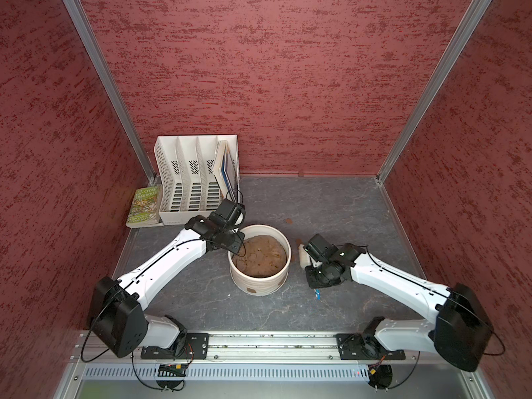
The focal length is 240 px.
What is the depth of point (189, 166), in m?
1.12
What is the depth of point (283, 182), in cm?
121.6
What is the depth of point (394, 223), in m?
1.08
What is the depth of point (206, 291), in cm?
87.1
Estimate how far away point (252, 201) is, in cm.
113.4
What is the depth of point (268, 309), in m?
0.83
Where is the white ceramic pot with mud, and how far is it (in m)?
(259, 267), 0.808 m
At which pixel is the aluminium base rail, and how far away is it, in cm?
(311, 350), 75.3 cm
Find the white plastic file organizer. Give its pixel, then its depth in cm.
(188, 187), 117.6 cm
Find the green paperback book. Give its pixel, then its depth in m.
(145, 211), 1.044 m
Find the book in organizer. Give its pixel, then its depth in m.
(224, 170), 0.910 m
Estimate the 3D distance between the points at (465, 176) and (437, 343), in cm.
58.0
